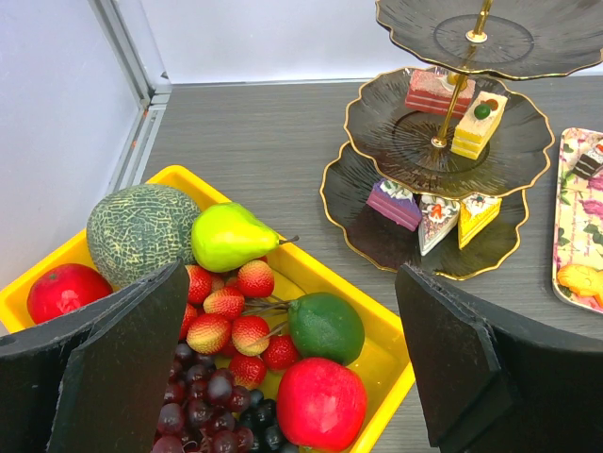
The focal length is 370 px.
Input: Stitching this image onto the left end of a panorama, would the melon sit nearer the stitch line than the far edge?
Output: No
Input: Would panning the wrist camera slightly right bring the melon nearer the image centre?
Output: No
Input: The three-tier stand near (524, 40) would linger in the frame longest under a pan in which direction, right or left?
Output: Right
